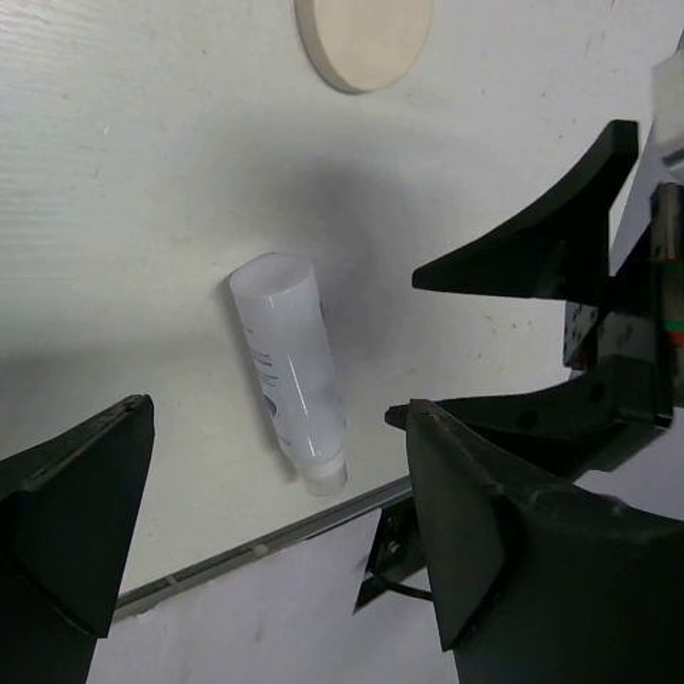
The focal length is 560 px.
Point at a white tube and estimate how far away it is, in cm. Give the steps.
Location: (291, 371)
Edges: (260, 384), (333, 365)
Span in pixels = sqrt((333 - 260)^2 + (384 - 365)^2) = 75 px
True span: about 4.3 cm
Distance from the camera = focal length * true span / span in pixels = 560 * 4.3 / 75 = 32.1 cm
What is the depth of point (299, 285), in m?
0.282
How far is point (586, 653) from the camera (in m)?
0.061
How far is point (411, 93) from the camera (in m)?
0.333
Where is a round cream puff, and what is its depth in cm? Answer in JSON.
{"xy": [364, 34], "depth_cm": 27.9}
